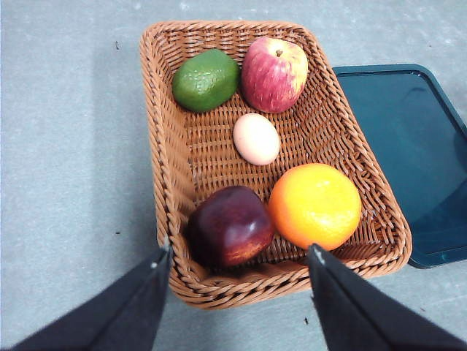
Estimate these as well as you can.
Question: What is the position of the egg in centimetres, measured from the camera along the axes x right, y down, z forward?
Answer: 1.2, -3.4, 31.9

